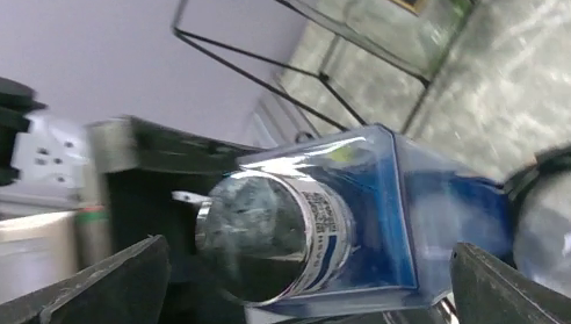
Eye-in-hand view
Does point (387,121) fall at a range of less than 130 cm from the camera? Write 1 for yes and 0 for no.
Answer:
1
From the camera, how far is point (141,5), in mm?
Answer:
681 mm
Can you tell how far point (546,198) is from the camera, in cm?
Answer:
37.4 cm
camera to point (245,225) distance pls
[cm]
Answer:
16.0 cm
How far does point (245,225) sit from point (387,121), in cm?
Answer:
41.6 cm
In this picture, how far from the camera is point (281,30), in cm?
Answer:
76.7 cm
